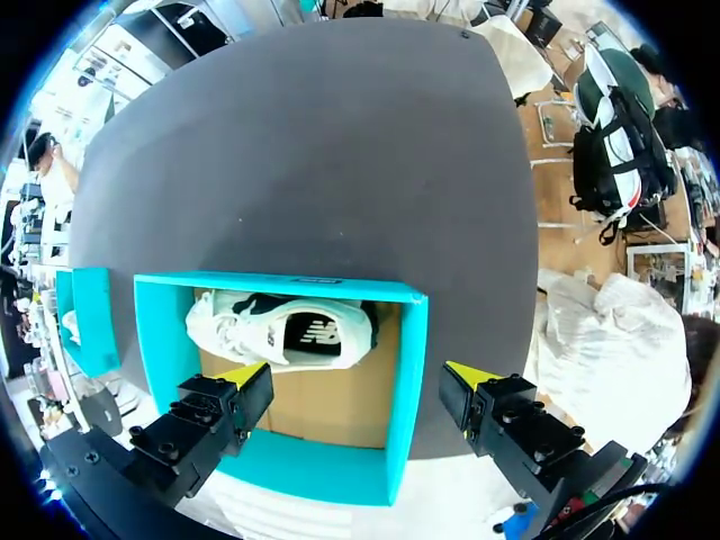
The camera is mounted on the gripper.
From the camera's point of view, which is nearer: the point at column 330, row 113 or the point at column 240, row 316?
the point at column 240, row 316
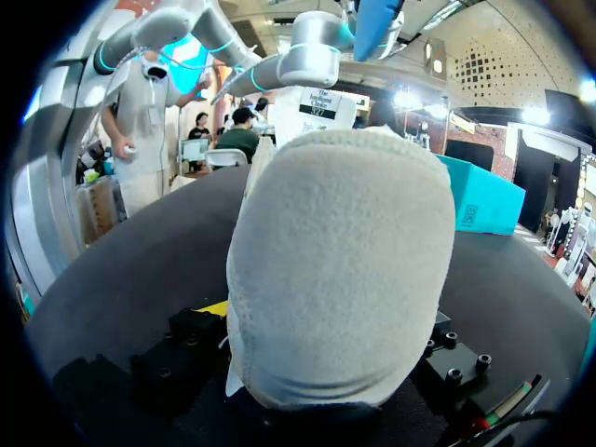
From the camera's point of view, which is nearer: the point at column 304, row 92 or the point at column 345, row 74?
the point at column 304, row 92
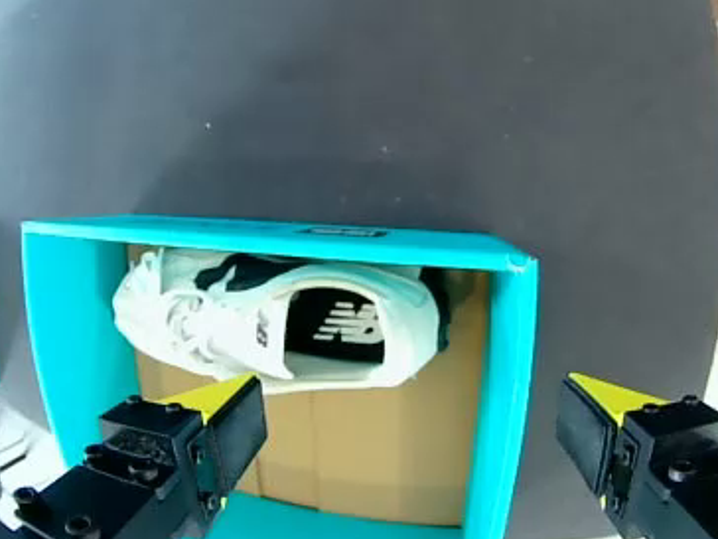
From the camera's point of view, which is nearer: the point at column 531, row 385 or the point at column 527, row 287?
the point at column 527, row 287
